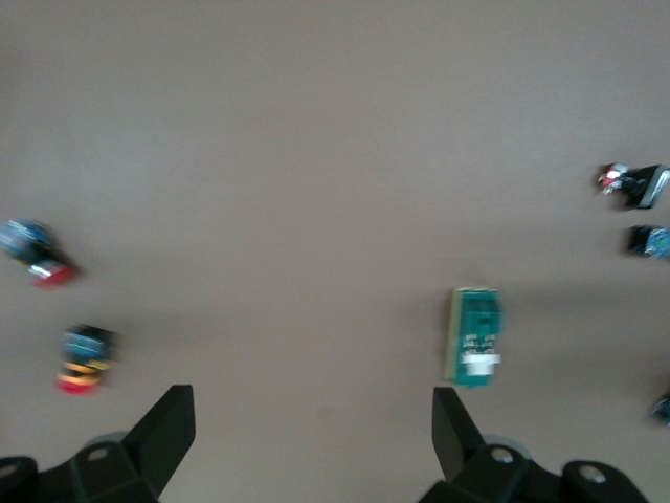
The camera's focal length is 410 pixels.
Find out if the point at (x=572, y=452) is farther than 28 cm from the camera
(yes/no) yes
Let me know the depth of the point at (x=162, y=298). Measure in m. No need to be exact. The point at (x=162, y=298) sits about 0.49 m away.
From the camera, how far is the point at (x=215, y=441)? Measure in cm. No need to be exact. 53 cm, roughly.
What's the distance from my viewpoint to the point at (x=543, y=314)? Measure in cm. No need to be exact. Roughly 52 cm from the viewpoint.
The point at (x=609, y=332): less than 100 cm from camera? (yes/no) yes
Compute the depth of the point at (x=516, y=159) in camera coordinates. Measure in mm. Roughly 492 mm.
